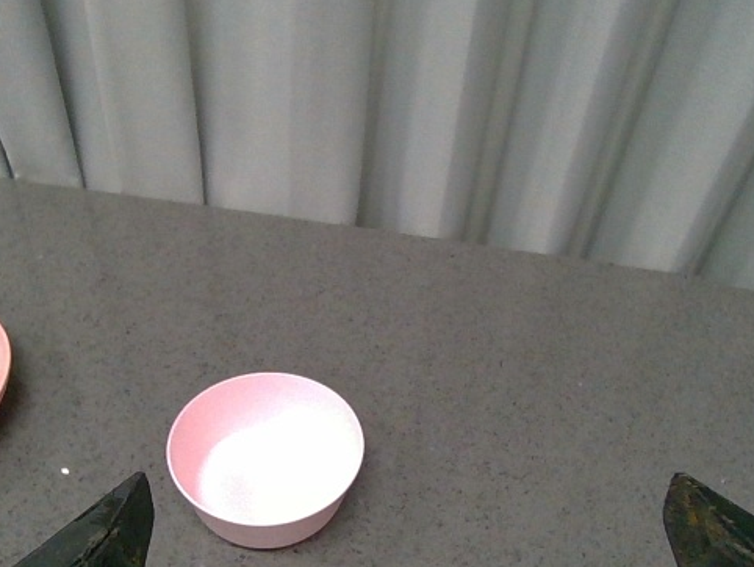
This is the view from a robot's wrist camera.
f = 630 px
**In which lateral direction, left or right, does the bowl @ (263, 451) sit relative to the gripper?**
Left.

**With 100 mm more along my pointing direction, would I still be short of the bowl @ (263, 451)? True or false?**
True.

